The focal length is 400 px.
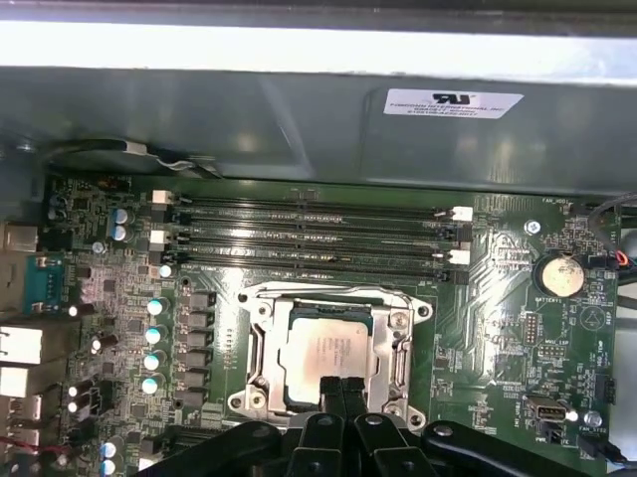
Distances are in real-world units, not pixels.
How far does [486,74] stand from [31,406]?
0.248 m

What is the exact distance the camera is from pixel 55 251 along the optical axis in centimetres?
21.6

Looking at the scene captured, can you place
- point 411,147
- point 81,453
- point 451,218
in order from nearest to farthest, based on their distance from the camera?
point 411,147
point 451,218
point 81,453

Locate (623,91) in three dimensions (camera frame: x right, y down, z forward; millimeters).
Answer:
(64, -32, 81)

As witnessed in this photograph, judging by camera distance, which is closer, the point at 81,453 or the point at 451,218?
the point at 451,218

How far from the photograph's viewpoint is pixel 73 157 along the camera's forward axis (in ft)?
0.587

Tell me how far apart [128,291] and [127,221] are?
39 mm

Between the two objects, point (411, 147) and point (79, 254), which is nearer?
point (411, 147)

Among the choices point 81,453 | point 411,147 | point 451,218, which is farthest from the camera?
point 81,453

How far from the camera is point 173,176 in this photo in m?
0.212

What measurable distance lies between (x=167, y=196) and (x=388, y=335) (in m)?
0.130

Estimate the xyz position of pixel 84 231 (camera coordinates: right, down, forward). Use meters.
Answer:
(-0.128, -0.007, 0.217)

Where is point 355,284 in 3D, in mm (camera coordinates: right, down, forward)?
(20, 21, 204)

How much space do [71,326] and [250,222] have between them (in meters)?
0.111

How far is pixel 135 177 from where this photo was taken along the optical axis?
216 millimetres

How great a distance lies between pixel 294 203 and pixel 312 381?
3.59 inches

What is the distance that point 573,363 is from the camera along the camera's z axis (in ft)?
0.647

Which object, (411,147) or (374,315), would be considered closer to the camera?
(411,147)

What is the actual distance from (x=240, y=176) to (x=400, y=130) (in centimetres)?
11.3

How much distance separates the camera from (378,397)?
197mm

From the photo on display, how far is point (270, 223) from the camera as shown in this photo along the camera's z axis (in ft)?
0.681

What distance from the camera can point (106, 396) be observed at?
8.29 inches

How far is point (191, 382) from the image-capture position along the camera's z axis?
8.05 inches
